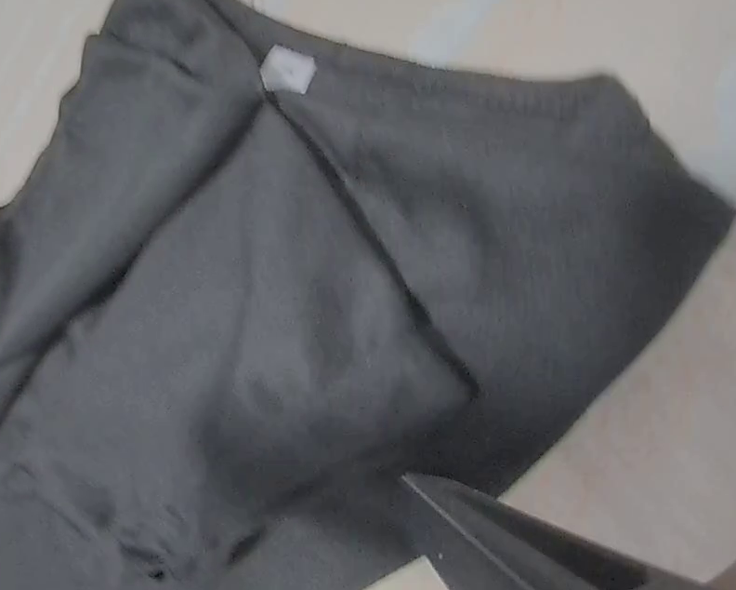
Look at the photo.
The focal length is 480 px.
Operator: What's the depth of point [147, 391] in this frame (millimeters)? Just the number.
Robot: 139
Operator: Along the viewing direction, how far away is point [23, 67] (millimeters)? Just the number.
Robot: 251
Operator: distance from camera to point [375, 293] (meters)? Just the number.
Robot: 0.121
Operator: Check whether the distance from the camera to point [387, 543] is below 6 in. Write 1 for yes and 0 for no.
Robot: 1
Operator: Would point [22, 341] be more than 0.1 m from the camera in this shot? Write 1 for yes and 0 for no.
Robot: 1
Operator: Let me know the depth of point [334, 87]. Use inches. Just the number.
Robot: 5.9
